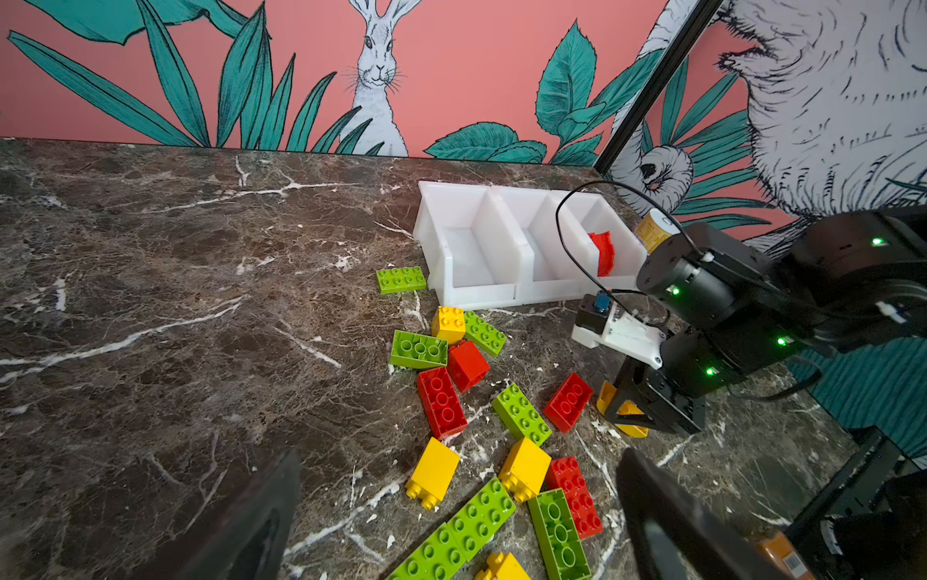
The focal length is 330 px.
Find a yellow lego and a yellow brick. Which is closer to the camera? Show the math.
Yellow lego: at (429, 482), depth ~ 28.4 cm
Yellow brick: at (449, 327), depth ~ 38.1 cm
Comparison: 28.4 < 38.1
Closer to the camera: yellow lego
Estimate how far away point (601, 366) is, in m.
0.464
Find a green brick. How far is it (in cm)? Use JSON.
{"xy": [555, 528], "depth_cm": 30.1}
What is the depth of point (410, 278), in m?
0.443
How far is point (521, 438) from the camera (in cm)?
35.3
